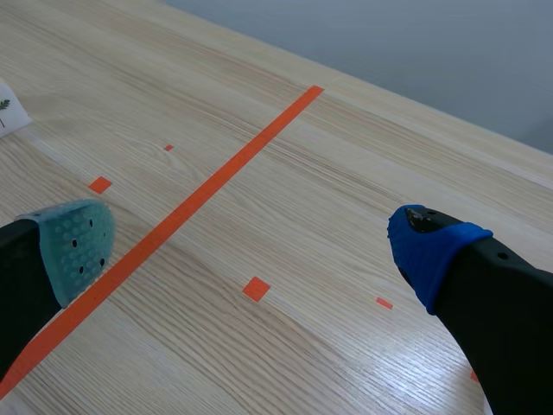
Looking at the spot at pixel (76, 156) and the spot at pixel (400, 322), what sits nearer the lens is the spot at pixel (400, 322).
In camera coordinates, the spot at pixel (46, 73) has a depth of 16.1 in.
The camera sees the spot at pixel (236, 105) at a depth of 15.9 in.
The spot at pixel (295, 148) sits 14.8 in from the camera.
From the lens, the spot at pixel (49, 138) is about 14.1 in away.
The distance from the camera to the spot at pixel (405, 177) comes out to 14.4 in.
